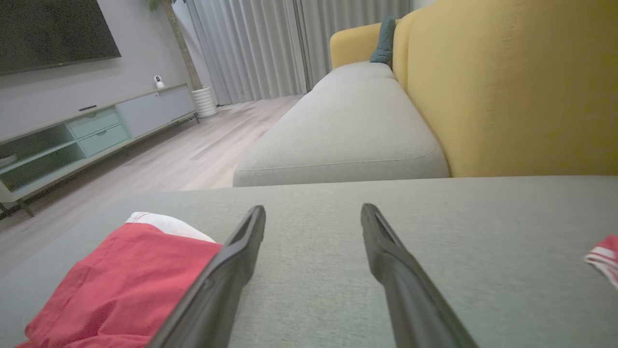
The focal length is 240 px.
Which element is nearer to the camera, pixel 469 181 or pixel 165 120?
pixel 469 181

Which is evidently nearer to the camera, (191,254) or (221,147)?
(191,254)

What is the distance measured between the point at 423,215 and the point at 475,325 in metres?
0.14

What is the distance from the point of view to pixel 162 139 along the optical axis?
2652mm

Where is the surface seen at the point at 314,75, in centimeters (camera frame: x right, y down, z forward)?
(7.6, -175.3, 351.3)

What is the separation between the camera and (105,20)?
7.166 feet

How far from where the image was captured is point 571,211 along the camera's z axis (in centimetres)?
25.4

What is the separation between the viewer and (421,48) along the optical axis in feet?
2.96

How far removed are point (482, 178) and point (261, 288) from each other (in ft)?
1.16

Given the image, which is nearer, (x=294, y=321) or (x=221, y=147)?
(x=294, y=321)

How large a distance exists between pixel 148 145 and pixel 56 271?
266.2cm

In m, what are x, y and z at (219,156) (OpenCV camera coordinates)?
(-0.687, -0.281, 1.810)

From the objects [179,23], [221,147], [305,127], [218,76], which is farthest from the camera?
[218,76]

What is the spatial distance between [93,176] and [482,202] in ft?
8.82

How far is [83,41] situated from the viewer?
2022mm

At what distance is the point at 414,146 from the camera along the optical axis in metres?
0.56

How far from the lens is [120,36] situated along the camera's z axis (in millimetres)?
2410

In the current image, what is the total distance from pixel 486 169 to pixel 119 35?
345.3cm

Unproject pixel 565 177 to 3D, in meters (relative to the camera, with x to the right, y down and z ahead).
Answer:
(0.376, -0.023, 0.332)

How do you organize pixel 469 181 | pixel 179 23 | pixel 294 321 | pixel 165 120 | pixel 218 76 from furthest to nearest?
1. pixel 218 76
2. pixel 179 23
3. pixel 165 120
4. pixel 469 181
5. pixel 294 321

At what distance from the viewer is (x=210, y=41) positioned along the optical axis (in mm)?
3548

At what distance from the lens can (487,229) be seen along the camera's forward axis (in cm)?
25.0

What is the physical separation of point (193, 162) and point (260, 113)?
140.9 centimetres
